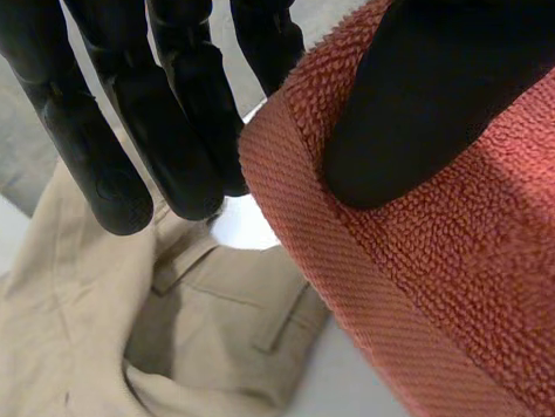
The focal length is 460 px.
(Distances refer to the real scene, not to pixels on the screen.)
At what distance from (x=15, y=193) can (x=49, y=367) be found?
0.39 meters

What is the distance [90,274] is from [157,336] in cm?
6.4

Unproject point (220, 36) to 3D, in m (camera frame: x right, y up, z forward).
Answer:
(-0.069, 0.208, 0.558)

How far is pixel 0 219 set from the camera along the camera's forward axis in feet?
1.63

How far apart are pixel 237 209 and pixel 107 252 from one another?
0.11 metres

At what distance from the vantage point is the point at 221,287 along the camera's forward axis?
0.887ft

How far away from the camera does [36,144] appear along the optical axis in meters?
0.54

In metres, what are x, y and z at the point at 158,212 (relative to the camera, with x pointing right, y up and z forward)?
(-0.079, -0.003, 0.303)

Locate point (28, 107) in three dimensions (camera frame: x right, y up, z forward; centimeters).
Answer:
(-29.6, 12.1, 52.7)

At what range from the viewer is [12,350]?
0.25m

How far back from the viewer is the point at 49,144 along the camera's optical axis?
0.55 meters

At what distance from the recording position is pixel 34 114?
530 mm

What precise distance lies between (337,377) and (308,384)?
1.3 centimetres

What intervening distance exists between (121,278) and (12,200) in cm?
39.4

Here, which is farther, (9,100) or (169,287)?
(9,100)

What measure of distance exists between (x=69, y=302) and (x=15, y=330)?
35 mm

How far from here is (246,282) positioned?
0.26 m

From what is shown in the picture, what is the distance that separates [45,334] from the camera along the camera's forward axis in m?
0.25

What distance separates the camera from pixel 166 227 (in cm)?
29.2
